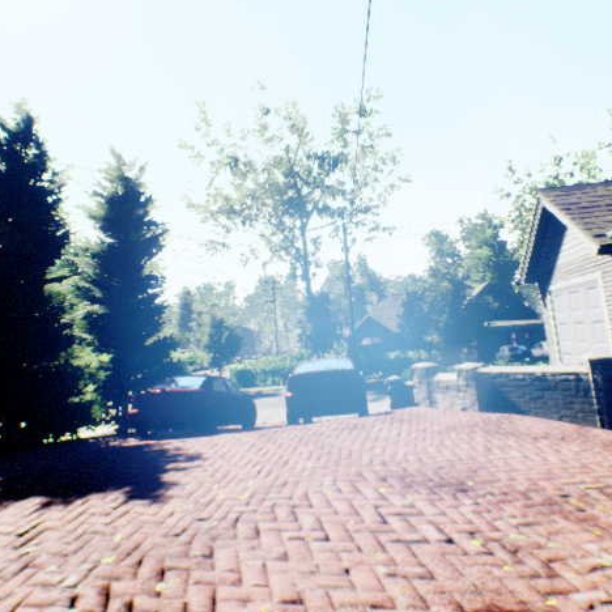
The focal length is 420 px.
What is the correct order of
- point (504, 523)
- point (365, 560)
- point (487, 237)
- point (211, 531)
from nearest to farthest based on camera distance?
1. point (365, 560)
2. point (504, 523)
3. point (211, 531)
4. point (487, 237)

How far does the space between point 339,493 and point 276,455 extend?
203 cm

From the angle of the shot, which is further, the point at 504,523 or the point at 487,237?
the point at 487,237

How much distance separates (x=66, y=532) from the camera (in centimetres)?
449

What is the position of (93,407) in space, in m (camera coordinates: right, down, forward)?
(-6.70, 3.17, 14.33)

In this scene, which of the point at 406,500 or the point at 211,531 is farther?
the point at 406,500

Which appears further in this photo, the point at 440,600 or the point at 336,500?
the point at 336,500

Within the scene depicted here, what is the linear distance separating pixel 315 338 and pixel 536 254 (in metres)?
19.2

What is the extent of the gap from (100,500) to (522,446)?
5.45m

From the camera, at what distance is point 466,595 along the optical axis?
2844 millimetres

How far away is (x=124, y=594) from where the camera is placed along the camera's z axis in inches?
128

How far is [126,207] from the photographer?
1853 cm

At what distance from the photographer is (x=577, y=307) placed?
11.5 meters

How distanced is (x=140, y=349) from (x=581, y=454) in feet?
57.2

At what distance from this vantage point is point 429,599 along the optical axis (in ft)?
9.34

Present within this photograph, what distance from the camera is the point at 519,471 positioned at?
4890mm

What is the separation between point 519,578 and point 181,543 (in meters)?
2.74

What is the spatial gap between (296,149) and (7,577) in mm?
33619

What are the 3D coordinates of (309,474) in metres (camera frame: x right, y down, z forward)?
(0.07, 2.08, 5.42)

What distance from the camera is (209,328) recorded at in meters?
33.0

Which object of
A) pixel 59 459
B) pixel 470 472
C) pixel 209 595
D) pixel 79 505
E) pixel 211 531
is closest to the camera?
pixel 209 595

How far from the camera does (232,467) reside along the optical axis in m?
6.16

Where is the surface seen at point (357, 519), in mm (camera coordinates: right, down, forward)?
(503, 1975, 4033)
